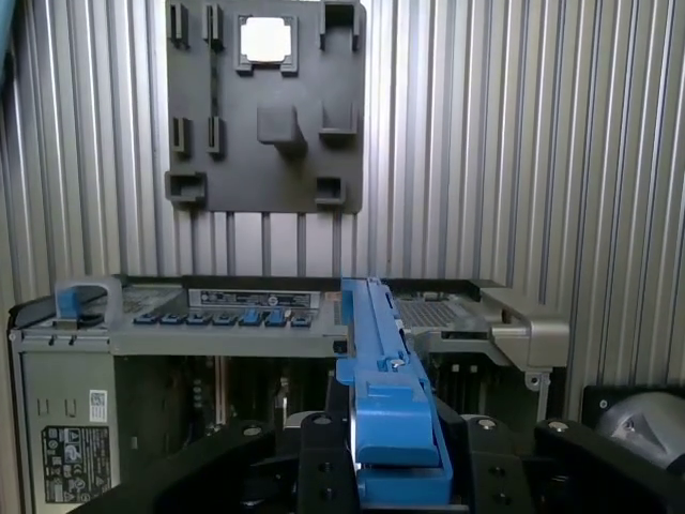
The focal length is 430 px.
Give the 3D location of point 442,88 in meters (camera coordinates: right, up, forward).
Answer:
(0.110, 0.190, 0.460)

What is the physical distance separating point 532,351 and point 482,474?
0.260 m

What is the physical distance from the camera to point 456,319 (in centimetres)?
36.1

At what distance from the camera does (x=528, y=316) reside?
1.077 feet

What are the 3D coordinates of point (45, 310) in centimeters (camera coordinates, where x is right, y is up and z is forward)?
(-23.4, -3.7, 33.0)

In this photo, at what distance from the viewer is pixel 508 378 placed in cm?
40.5

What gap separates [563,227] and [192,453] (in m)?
0.485

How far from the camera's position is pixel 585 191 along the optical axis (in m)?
0.478

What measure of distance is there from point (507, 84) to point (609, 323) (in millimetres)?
303

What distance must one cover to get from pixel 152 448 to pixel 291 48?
1.360ft

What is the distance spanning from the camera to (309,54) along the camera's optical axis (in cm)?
44.4

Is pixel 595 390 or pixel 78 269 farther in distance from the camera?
pixel 595 390

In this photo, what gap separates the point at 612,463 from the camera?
9.4 cm

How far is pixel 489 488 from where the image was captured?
3.29 inches

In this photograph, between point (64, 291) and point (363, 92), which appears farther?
point (363, 92)

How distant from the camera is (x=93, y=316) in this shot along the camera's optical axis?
13.11 inches

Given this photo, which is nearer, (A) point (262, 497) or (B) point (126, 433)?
(A) point (262, 497)

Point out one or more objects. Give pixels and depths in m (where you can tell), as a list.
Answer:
- slatted table [535,129]: 0.468 m
- grey tray [265,107]
- disk [387,354]: 0.151 m
